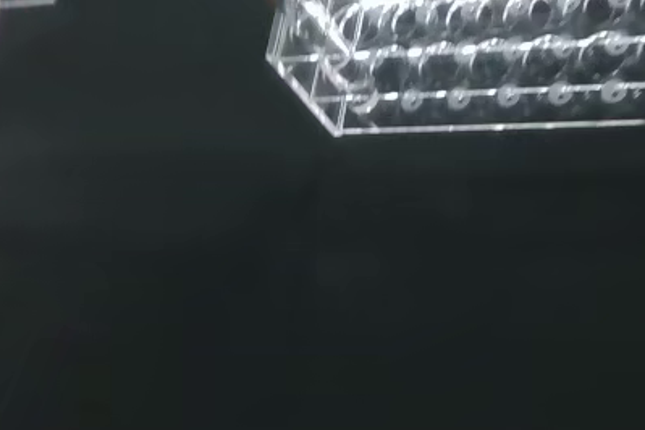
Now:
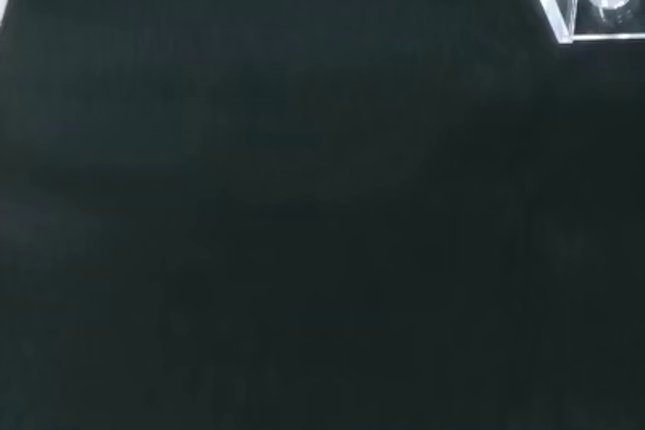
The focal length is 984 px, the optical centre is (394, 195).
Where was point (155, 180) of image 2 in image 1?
[59, 234]
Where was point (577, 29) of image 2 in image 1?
[345, 126]
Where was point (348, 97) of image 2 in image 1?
[195, 173]
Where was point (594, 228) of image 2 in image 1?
[345, 258]
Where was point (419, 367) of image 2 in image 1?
[227, 356]
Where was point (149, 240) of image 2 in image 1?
[51, 276]
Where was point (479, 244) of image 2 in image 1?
[272, 271]
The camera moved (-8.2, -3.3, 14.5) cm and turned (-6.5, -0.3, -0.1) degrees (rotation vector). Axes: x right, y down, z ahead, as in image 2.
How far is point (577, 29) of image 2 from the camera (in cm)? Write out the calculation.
Same point in image 1: (345, 126)
Lens distortion: small
Corrected for the turn = (345, 126) rotated by (6.5, 0.3, 0.1) degrees = (350, 12)
Shift in x = 350 - 577 = -227 px
Pixels from centre = 350 - 394 = -44 px
Depth = (focal length · move right - pixels from centre · move ahead) / shift = (984 · (-8.2) - (-44) · 14.5) / (-227) = (-8068.8 - (-638)) / (-227) = -7430.8 / (-227) = 32.7 cm
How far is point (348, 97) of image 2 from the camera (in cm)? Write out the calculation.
Same point in image 1: (195, 173)
Lens distortion: small
Corrected for the turn = (195, 173) rotated by (6.5, 0.3, 0.1) degrees = (199, 60)
Shift in x = 199 - 348 = -149 px
Pixels from centre = 199 - 394 = -195 px
Depth = (focal length · move right - pixels from centre · move ahead) / shift = (984 · (-8.2) - (-195) · 14.5) / (-149) = (-8068.8 - (-2827.5)) / (-149) = -5241.3 / (-149) = 35.2 cm
